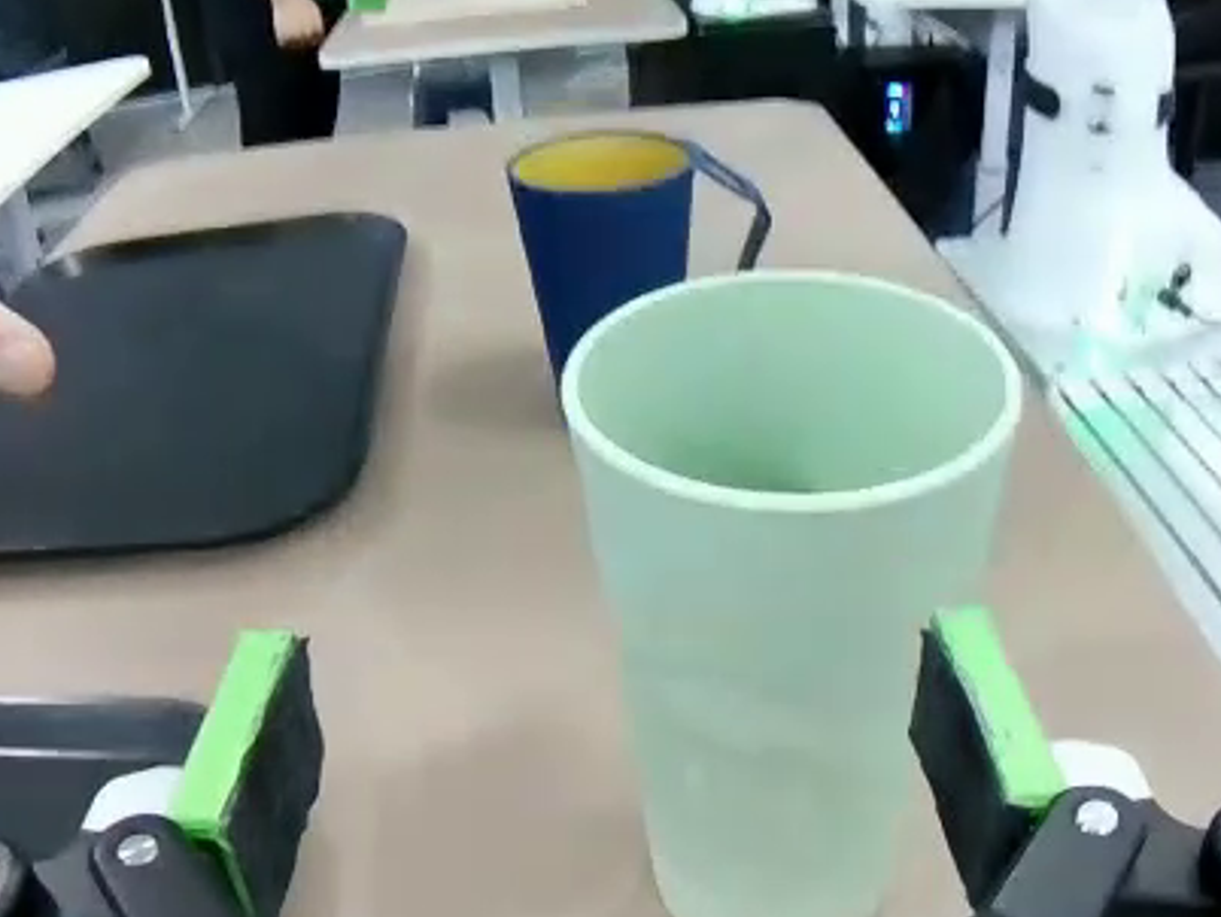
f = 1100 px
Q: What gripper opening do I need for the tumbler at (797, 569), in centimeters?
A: It measures about 7.1 cm.
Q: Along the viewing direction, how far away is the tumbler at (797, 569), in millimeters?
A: Estimated at 177 mm.
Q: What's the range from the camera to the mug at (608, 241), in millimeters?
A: I'd say 430 mm.
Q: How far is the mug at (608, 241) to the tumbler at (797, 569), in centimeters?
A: Approximately 26.6 cm.
